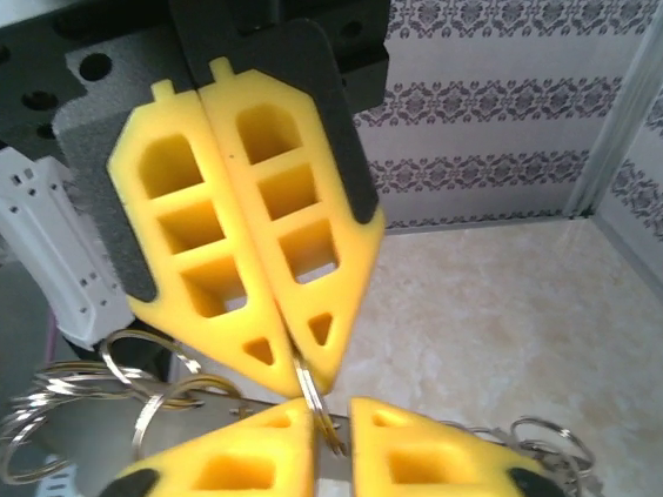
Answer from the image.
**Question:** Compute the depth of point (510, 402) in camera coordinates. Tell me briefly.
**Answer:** From the viewpoint of this photo, point (510, 402) is 56.6 cm away.

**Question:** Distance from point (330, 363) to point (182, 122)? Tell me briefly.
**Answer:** Point (182, 122) and point (330, 363) are 5.3 cm apart.

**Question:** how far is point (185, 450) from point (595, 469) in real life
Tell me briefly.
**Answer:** The distance of point (595, 469) from point (185, 450) is about 57.9 cm.

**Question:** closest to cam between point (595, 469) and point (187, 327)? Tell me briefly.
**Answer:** Between point (595, 469) and point (187, 327), the lens is nearest to point (187, 327).

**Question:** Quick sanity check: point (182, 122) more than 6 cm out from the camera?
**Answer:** Yes

